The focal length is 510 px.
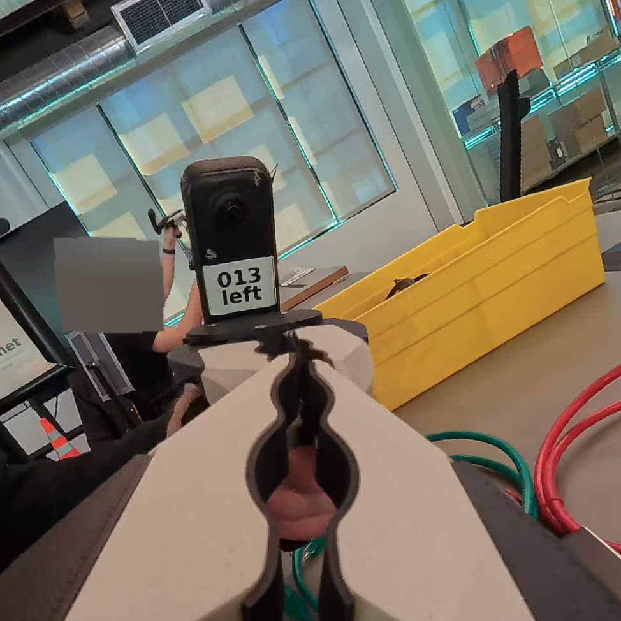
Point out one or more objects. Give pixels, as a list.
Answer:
- green cord (512,456)

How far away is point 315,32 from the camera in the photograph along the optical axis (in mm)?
5564

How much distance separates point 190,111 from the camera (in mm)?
5275

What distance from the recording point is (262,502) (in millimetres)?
98

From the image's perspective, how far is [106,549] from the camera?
70 mm

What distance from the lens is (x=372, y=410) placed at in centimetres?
10.8

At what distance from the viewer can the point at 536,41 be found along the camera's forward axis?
17.991ft

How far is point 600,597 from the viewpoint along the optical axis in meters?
0.065

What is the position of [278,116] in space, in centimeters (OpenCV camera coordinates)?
(-31.3, -177.9, 548.3)

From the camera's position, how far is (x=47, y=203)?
4890 mm
